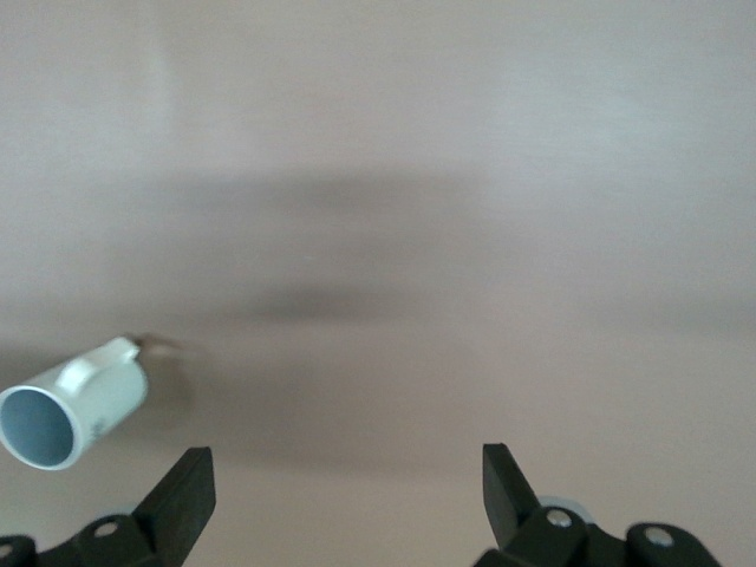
Query: Do I correct left or right to get aligned with the cup near [66, 408]?
Result: Left.
Query: Would the gripper still be short of the cup near [66, 408] after advancing 0.4 m in the direction it points? Reply YES or NO.
Result: NO.
